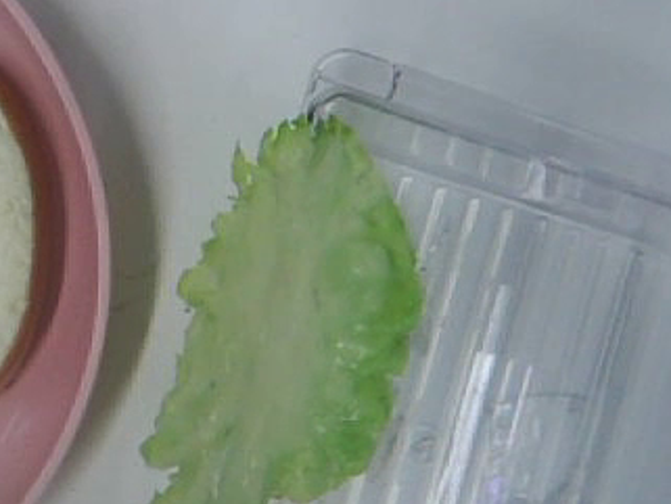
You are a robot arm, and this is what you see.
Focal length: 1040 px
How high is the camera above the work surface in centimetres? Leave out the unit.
30.1
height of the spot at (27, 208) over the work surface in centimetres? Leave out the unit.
2.3
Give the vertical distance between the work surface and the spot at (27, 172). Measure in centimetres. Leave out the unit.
2.3
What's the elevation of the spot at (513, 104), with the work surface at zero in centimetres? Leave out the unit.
0.0
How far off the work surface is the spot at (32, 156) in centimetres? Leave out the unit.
1.9
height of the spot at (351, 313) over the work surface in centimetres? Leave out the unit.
1.5
